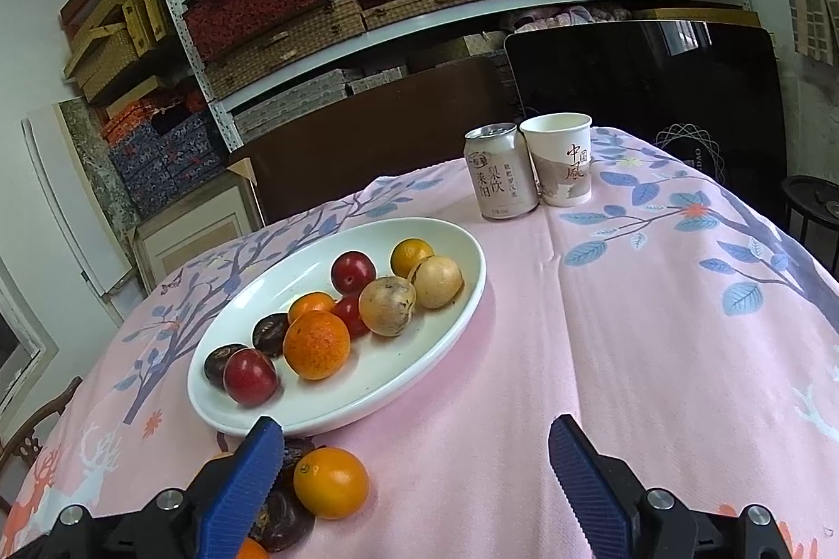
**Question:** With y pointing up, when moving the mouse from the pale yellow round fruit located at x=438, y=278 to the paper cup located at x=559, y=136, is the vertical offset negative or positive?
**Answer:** Positive

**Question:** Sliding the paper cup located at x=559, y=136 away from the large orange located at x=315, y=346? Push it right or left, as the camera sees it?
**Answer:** Right

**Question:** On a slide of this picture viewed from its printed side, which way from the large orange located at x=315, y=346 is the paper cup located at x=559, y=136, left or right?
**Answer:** Right

